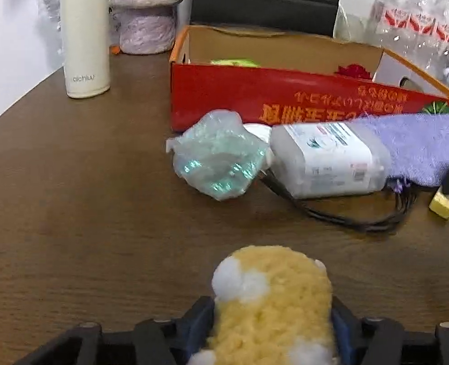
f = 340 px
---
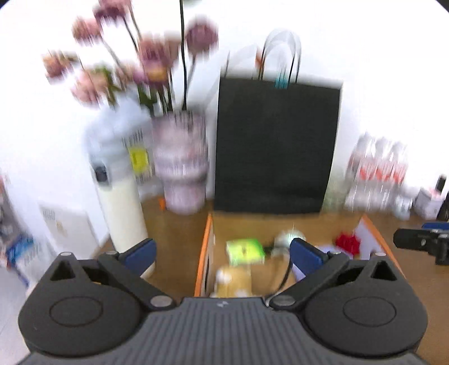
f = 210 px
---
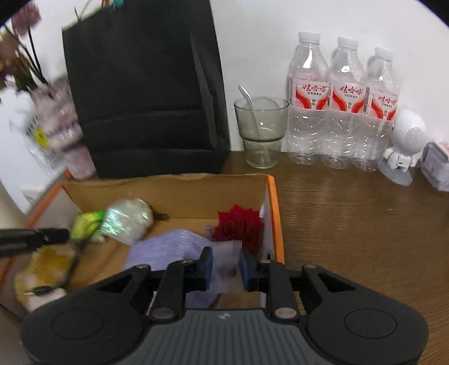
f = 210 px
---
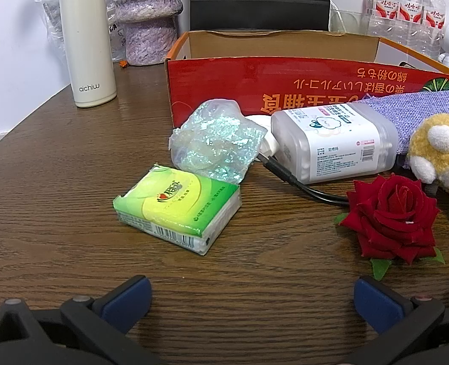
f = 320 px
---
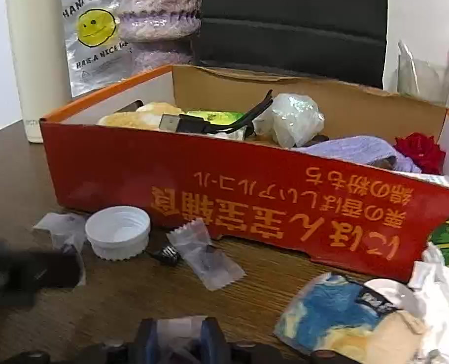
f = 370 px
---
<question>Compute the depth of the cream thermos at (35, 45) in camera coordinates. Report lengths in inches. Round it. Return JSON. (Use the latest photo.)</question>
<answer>{"result_in": 14}</answer>
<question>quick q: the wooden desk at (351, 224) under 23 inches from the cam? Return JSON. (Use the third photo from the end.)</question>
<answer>{"result": true}</answer>
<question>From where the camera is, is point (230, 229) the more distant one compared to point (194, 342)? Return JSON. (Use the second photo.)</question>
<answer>{"result": true}</answer>
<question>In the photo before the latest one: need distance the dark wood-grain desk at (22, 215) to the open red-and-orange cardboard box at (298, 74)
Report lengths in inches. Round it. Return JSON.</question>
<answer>{"result_in": 11}</answer>
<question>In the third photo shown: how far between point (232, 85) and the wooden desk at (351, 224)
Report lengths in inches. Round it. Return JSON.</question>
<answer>{"result_in": 12}</answer>
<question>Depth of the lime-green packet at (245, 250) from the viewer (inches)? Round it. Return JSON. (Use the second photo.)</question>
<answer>{"result_in": 15}</answer>
